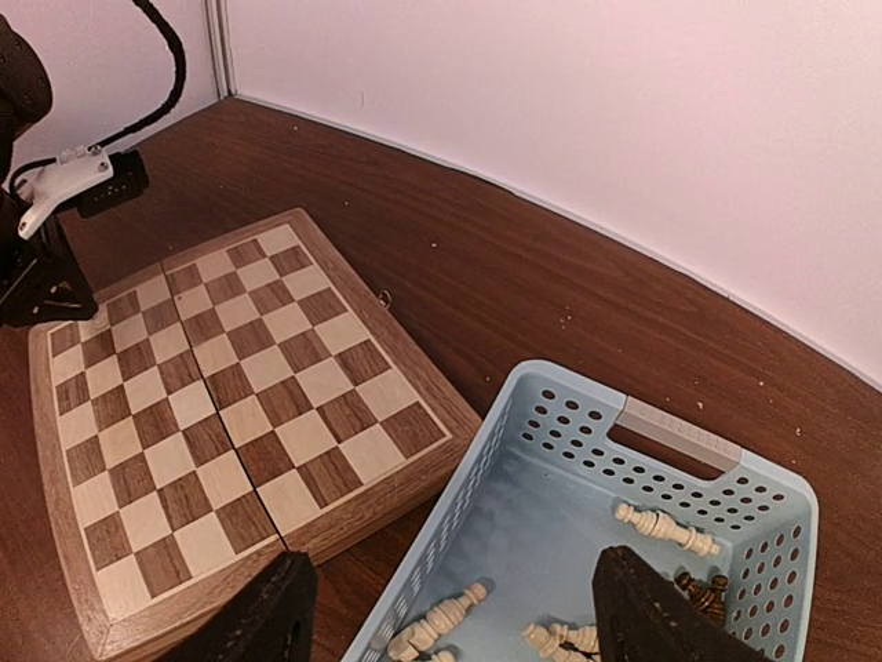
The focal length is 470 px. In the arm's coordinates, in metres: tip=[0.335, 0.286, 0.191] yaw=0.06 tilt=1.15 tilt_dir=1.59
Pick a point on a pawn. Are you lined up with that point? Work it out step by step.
Pawn: pixel (583, 637)
Where the gripper would land if lowered straight down: (428, 635)
Offset right in the picture ≈ 0.088 m
Offset up in the picture ≈ -0.005 m
Picture right, in the arm's axes = (cos(yaw), sin(yaw)) = (cos(0.06), sin(0.06)) = (0.998, 0.060)
Picture up, in the arm's axes = (-sin(yaw), cos(yaw)) = (-0.060, 0.998)
Move = offset right × picture right + offset up × picture up = 0.088 × (0.998, 0.060) + (-0.005) × (-0.060, 0.998) = (0.088, 0.000) m
New position = tip + move = (0.335, 0.286) + (0.088, 0.000) = (0.423, 0.286) m
Length of the move = √(0.088² + 0.000²) = 0.088 m
Lined up (within 0.02 m)? 0.088 ≥ 0.02, so no
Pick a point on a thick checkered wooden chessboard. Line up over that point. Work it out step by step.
Thick checkered wooden chessboard: pixel (243, 410)
Where the gripper would land if lowered straight down: (428, 635)
Offset right in the picture ≈ -0.123 m
Offset up in the picture ≈ 0.129 m
Picture right, in the arm's axes = (cos(yaw), sin(yaw)) = (cos(0.06), sin(0.06)) = (0.998, 0.060)
Picture up, in the arm's axes = (-sin(yaw), cos(yaw)) = (-0.060, 0.998)
Move = offset right × picture right + offset up × picture up = -0.123 × (0.998, 0.060) + 0.129 × (-0.060, 0.998) = (-0.130, 0.121) m
New position = tip + move = (0.335, 0.286) + (-0.130, 0.121) = (0.205, 0.407) m
Length of the move = √((-0.130)² + 0.121²) = 0.178 m
Lined up before moving (within 0.02 m)? 0.178 ≥ 0.02, so no
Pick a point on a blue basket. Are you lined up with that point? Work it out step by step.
Blue basket: pixel (521, 523)
Where the gripper would land if lowered straight down: (428, 635)
Offset right in the picture ≈ 0.058 m
Offset up in the picture ≈ 0.072 m
Picture right, in the arm's axes = (cos(yaw), sin(yaw)) = (cos(0.06), sin(0.06)) = (0.998, 0.060)
Picture up, in the arm's axes = (-sin(yaw), cos(yaw)) = (-0.060, 0.998)
Move = offset right × picture right + offset up × picture up = 0.058 × (0.998, 0.060) + 0.072 × (-0.060, 0.998) = (0.054, 0.075) m
New position = tip + move = (0.335, 0.286) + (0.054, 0.075) = (0.389, 0.361) m
Length of the move = √(0.054² + 0.075²) = 0.092 m
Lined up (within 0.02 m)? 0.092 ≥ 0.02, so no
